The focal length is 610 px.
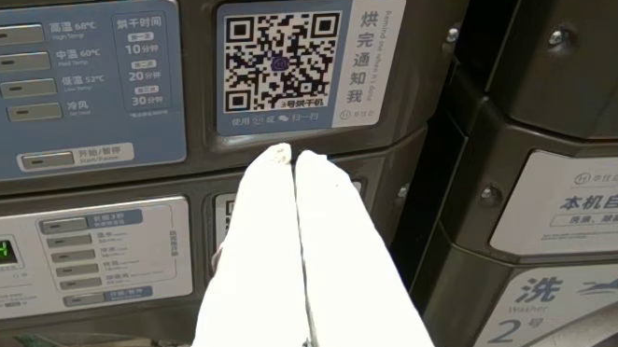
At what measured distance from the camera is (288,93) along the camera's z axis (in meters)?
0.36

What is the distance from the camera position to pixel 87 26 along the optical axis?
288 millimetres

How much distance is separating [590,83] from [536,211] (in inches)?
4.55

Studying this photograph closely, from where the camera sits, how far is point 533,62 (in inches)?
16.57

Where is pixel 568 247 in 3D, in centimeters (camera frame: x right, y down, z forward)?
(21.1, 6.2, 52.8)

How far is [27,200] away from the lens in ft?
1.16

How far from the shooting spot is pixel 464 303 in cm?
58.2

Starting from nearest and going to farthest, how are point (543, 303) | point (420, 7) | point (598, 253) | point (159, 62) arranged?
point (159, 62) → point (420, 7) → point (598, 253) → point (543, 303)

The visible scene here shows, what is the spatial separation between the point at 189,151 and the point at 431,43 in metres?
0.16

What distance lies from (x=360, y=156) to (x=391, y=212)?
0.301ft

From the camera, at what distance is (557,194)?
1.576 ft

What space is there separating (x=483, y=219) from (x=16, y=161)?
357mm

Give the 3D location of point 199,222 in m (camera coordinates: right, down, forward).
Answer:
(-0.075, 0.033, 0.410)

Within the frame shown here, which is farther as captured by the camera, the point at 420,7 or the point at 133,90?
the point at 420,7

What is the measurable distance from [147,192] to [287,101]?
0.341 feet

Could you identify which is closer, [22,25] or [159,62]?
[22,25]

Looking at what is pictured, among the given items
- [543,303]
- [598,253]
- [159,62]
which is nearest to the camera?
[159,62]

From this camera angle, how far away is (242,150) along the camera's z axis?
1.224 feet

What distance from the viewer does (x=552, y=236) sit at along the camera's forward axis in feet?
1.69

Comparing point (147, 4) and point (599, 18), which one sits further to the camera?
point (599, 18)

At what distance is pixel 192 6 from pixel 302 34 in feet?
0.21

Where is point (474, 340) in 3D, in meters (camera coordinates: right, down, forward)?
(0.161, 0.165, 0.617)

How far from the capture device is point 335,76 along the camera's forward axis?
359mm
